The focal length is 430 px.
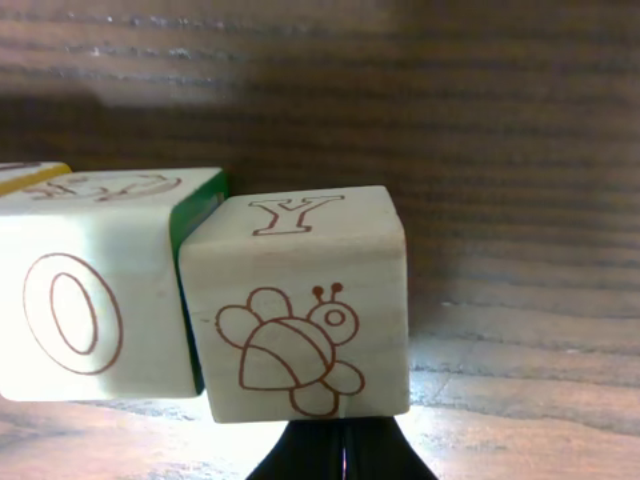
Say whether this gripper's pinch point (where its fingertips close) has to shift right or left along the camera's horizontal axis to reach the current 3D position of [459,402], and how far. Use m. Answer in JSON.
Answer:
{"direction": "right", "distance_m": 0.029}

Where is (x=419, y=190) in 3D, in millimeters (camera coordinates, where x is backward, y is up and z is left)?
(-83, 10, -19)

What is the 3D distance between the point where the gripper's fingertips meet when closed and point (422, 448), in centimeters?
2.9

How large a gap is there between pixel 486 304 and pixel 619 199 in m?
0.033

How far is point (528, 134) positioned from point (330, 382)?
57mm

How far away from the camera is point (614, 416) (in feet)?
0.325

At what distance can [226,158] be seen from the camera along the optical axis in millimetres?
83

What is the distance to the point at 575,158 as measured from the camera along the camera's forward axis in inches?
3.14

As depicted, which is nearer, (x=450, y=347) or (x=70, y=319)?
(x=70, y=319)

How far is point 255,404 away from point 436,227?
0.047 meters

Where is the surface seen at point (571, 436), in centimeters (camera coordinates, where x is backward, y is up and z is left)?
(-10.2, -4.7, -6.1)

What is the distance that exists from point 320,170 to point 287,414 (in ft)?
0.143

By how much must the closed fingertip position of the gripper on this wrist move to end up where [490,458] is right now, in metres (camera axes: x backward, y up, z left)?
(-0.010, -0.019, -0.039)

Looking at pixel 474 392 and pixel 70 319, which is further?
pixel 474 392

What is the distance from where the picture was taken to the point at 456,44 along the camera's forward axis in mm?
74

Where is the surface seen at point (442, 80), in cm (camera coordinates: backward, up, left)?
(-7.6, 2.9, -2.2)

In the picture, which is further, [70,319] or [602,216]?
[602,216]

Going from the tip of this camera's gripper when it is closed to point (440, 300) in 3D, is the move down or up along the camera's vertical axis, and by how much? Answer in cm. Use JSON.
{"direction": "up", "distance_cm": 2.2}

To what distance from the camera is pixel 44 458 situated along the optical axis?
111 millimetres

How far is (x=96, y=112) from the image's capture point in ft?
0.268

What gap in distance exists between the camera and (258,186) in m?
0.085

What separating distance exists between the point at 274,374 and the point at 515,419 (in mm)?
68

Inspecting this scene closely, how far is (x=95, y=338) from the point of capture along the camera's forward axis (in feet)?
0.206

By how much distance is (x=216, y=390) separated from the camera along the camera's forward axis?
0.065m

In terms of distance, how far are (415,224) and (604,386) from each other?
6.0 centimetres
